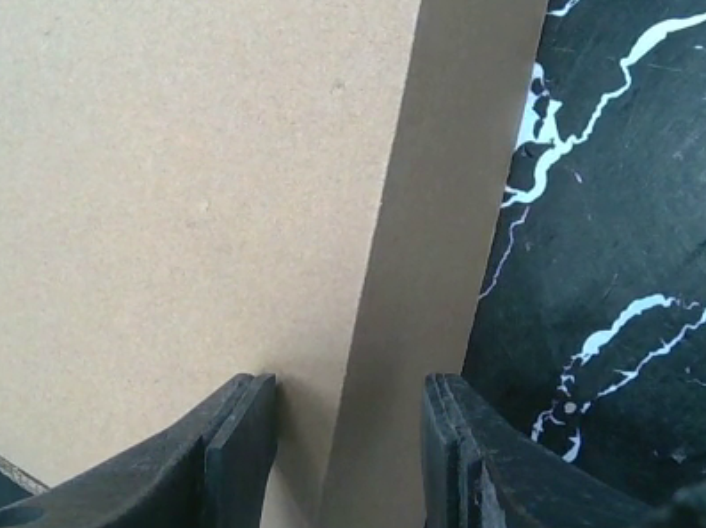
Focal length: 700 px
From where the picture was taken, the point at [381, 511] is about 0.163 m away.
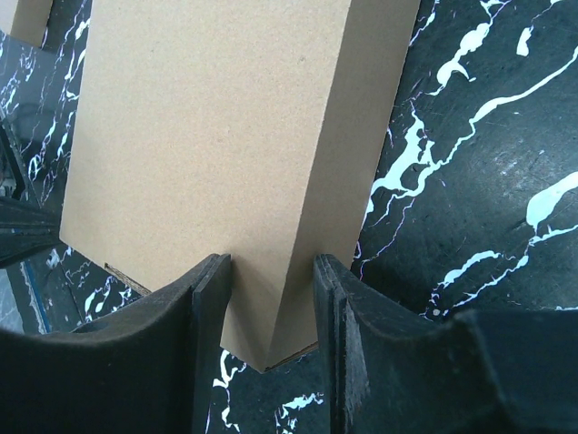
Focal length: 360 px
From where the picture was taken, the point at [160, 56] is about 0.177 m away.
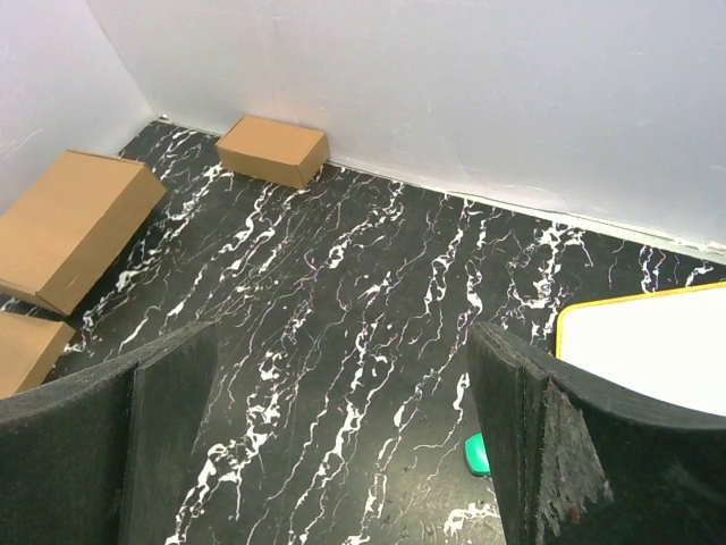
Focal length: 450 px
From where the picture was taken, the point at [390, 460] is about 0.508 m away.
